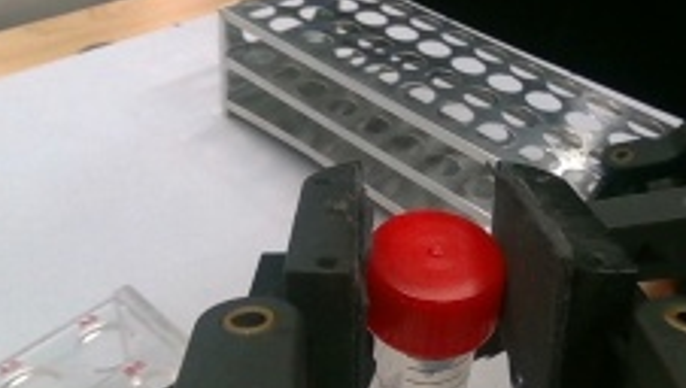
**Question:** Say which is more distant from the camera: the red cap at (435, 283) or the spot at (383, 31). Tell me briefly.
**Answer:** The spot at (383, 31), it's more distant.

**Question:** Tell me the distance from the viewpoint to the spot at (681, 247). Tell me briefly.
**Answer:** The camera is 138 mm from the spot at (681, 247).

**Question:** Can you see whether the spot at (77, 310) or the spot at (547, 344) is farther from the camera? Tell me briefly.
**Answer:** I'd go with the spot at (77, 310).

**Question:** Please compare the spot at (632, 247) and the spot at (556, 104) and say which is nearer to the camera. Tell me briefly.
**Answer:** The spot at (632, 247) is closer to the camera.

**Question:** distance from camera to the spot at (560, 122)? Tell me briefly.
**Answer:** It's about 319 mm away.

